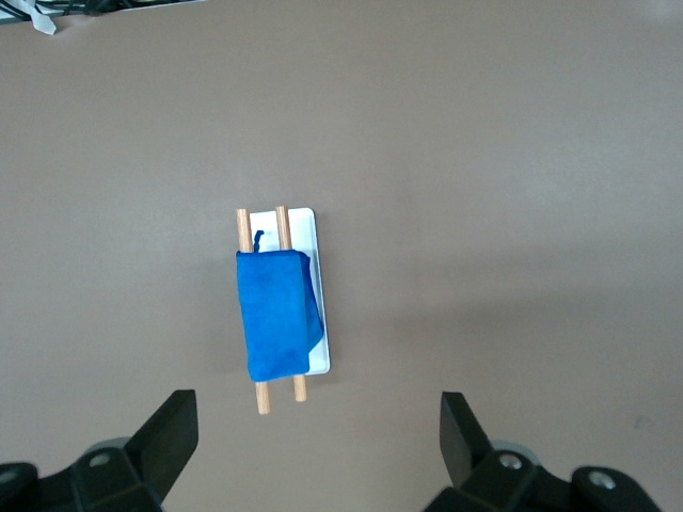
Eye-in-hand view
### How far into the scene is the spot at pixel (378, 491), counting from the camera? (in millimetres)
Roughly 619 mm

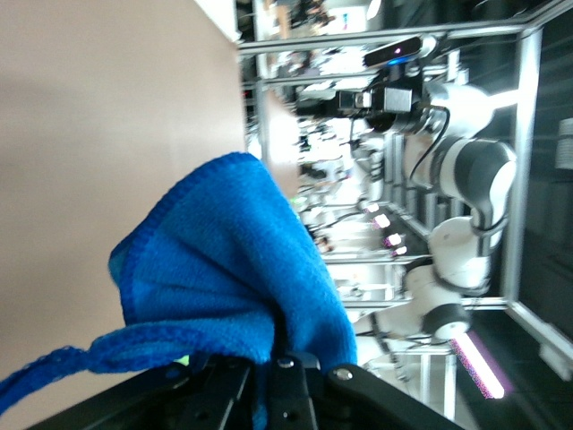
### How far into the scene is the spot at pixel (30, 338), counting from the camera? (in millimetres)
Roughly 403 mm

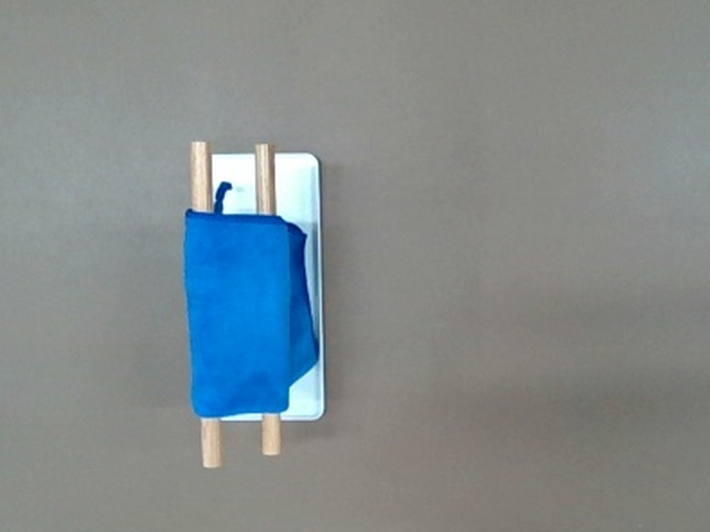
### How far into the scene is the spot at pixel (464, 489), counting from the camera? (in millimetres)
Roughly 642 mm

